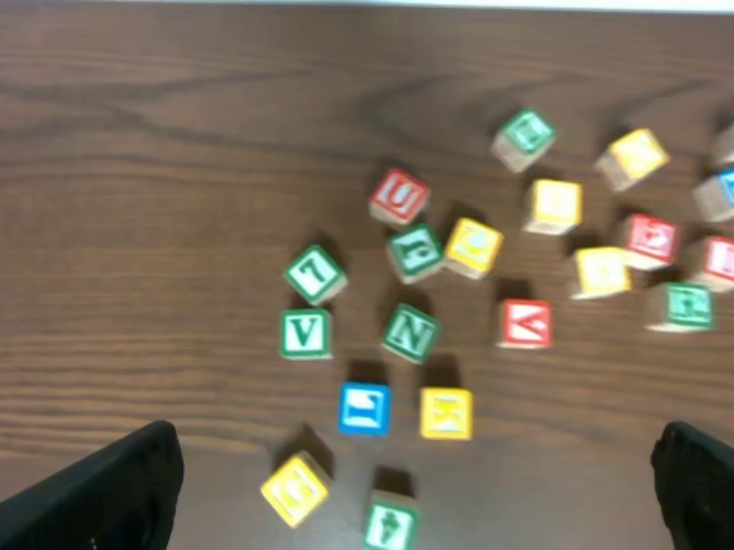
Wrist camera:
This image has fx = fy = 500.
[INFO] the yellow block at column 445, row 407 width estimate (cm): 3.1
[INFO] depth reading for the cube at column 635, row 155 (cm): 36.1
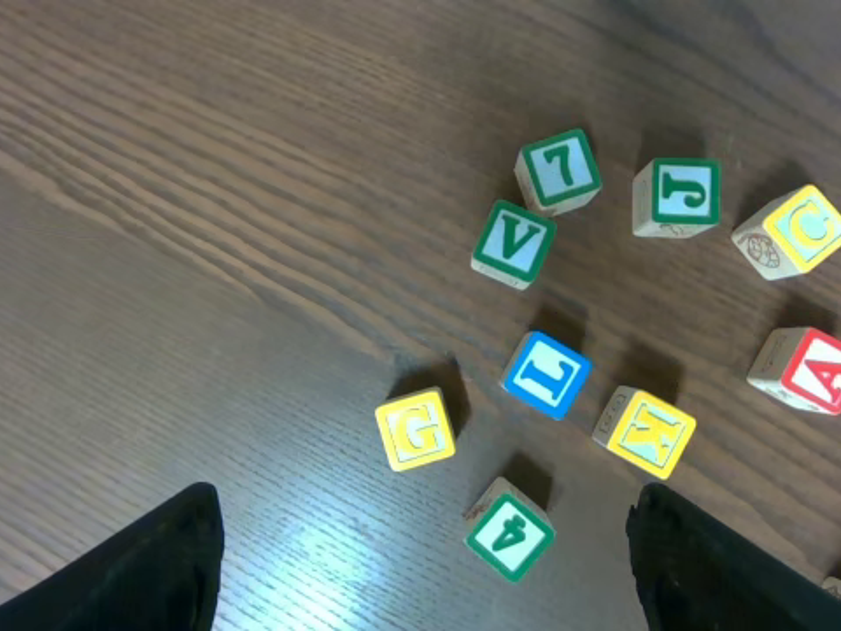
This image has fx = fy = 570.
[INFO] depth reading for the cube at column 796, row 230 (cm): 25.0
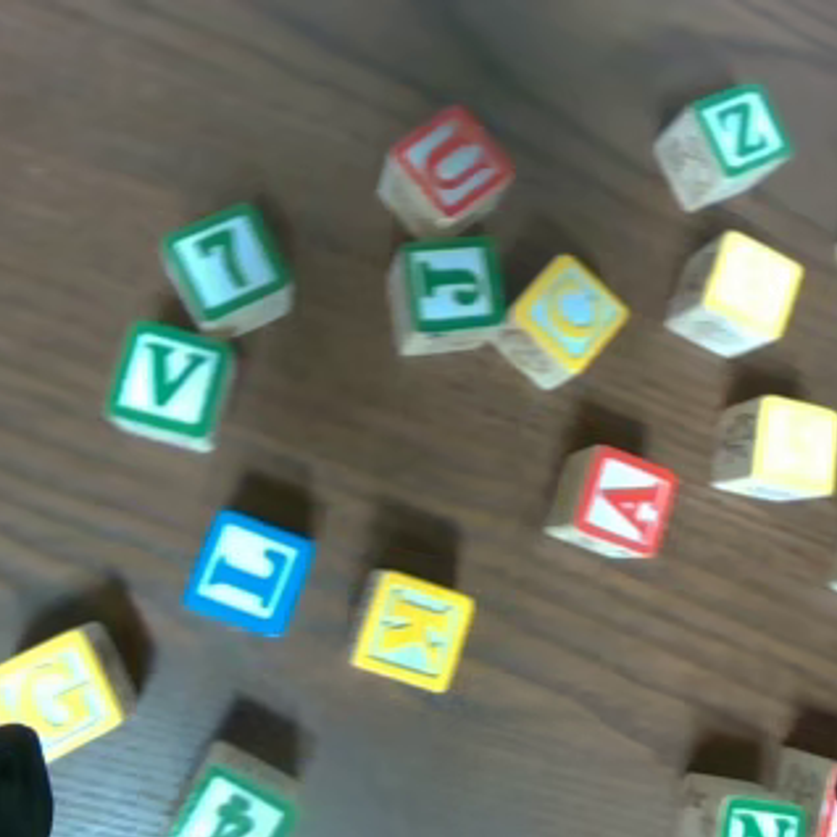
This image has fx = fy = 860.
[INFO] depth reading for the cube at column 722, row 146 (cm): 29.6
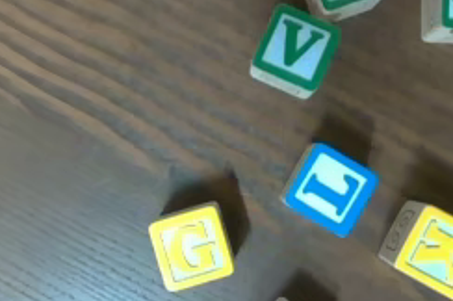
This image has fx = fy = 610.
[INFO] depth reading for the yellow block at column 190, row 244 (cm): 25.5
